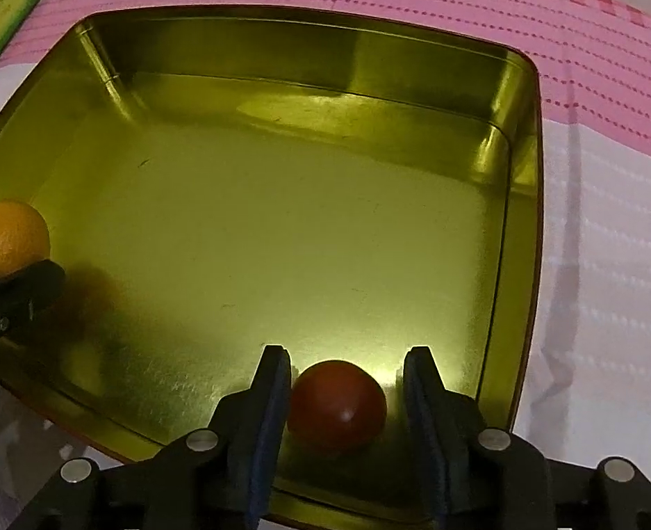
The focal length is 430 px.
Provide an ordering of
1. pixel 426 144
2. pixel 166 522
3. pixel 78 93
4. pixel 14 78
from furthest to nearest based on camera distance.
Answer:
pixel 14 78, pixel 78 93, pixel 426 144, pixel 166 522

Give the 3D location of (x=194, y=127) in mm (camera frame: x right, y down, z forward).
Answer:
(-67, -69, 202)

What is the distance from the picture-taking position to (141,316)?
0.16 metres

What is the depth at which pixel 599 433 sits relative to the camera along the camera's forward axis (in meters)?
0.13

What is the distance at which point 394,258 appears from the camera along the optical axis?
6.56 inches

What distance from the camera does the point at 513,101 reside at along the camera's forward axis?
0.16 metres

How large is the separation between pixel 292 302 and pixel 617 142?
0.612ft

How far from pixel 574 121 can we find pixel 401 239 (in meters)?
0.12

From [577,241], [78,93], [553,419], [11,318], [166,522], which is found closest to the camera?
[166,522]

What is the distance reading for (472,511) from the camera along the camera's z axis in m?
0.07

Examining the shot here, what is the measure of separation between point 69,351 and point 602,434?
22.0 cm

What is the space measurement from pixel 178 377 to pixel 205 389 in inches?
0.49

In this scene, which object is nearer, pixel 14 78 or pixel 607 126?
pixel 607 126

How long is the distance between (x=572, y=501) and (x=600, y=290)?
0.12 metres

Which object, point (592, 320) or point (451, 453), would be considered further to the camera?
point (592, 320)

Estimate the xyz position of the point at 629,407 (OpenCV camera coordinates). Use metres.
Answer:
(0.121, 0.059, 0.133)

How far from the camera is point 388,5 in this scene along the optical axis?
235 mm

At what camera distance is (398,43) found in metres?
0.16

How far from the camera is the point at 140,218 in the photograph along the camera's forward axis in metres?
0.18

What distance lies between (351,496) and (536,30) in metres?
0.27

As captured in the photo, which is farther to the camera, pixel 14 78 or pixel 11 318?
pixel 14 78

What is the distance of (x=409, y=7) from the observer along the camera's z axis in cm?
23.3

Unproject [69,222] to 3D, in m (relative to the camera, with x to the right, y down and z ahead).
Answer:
(-0.128, -0.020, 0.186)
